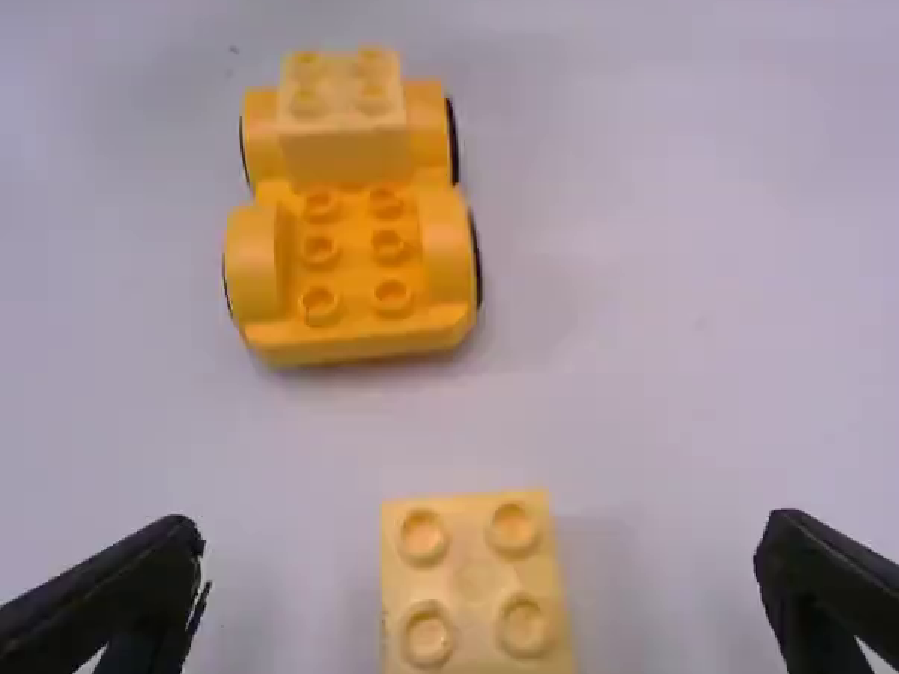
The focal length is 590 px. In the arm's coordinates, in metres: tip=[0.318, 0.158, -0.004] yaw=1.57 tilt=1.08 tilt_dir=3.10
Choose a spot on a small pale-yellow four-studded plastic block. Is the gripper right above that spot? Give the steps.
Small pale-yellow four-studded plastic block: pixel (474, 577)
Spot straight below the gripper: (479, 569)
Error right in the image ≈ -0.001 m
Error up in the image ≈ -0.001 m
Image right, in the arm's axes = (cos(yaw), sin(yaw)) = (cos(1.57), sin(1.57)) = (0.001, 1.000)
Image up, in the arm's axes = (-sin(yaw), cos(yaw)) = (-1.000, 0.001)
Move = error right × image right + error up × image up = -0.001 × (0.001, 1.000) + (-0.001) × (-1.000, 0.001) = (0.001, -0.001) m
Goal = tip + move = (0.318, 0.158) + (0.001, -0.001) = (0.319, 0.157) m
Distance to move = √(0.001² + (-0.001)²) = 0.001 m
Lined up (within 0.02 m)? 0.001 < 0.02, so yes
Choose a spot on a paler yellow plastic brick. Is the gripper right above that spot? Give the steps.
Paler yellow plastic brick: pixel (343, 146)
Spot straight below the gripper: (479, 569)
Error right in the image ≈ -0.035 m
Error up in the image ≈ 0.102 m
Image right, in the arm's axes = (cos(yaw), sin(yaw)) = (cos(1.57), sin(1.57)) = (0.001, 1.000)
Image up, in the arm's axes = (-sin(yaw), cos(yaw)) = (-1.000, 0.001)
Move = error right × image right + error up × image up = -0.035 × (0.001, 1.000) + 0.102 × (-1.000, 0.001) = (-0.102, -0.035) m
Goal = tip + move = (0.318, 0.158) + (-0.102, -0.035) = (0.216, 0.123) m
Distance to move = √((-0.102)² + (-0.035)²) = 0.108 m
Lined up (within 0.02 m)? 0.108 ≥ 0.02, so no
